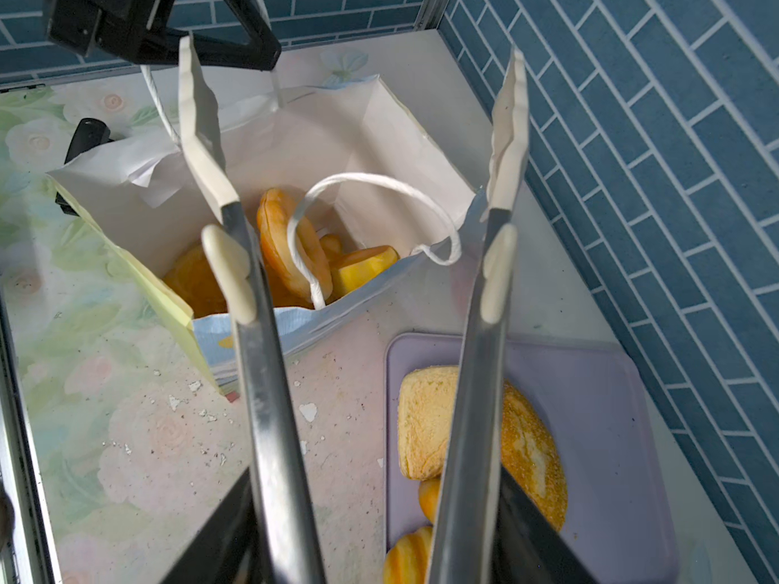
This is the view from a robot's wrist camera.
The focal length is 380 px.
Question: If this image were spun half a turn, would the gripper appear left of the small round bun located at 277,205?
Answer: yes

Question: Would the paper bag located at 128,184 sit on the left once the photo is rotated through 180 degrees?
Answer: no

